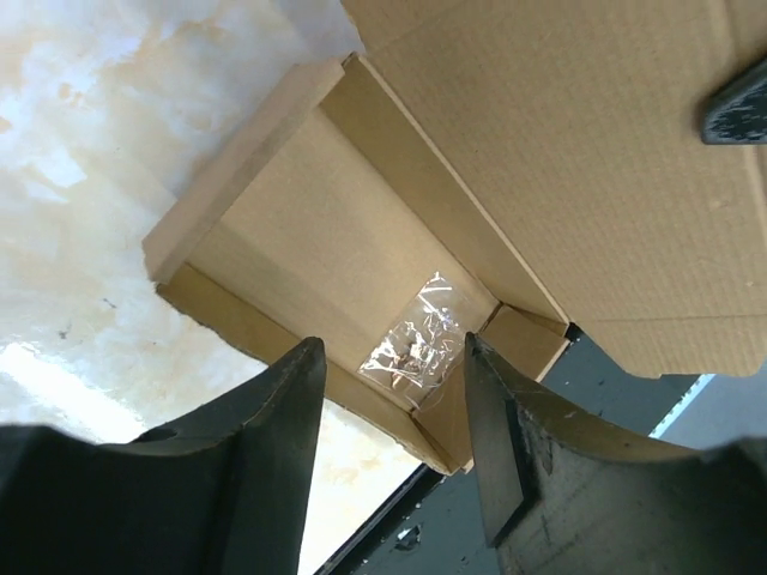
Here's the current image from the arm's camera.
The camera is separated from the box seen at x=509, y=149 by 6.4 inches.
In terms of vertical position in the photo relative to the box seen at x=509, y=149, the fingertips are further down.
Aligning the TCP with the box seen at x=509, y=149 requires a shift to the right.
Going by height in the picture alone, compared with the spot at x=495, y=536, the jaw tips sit higher.
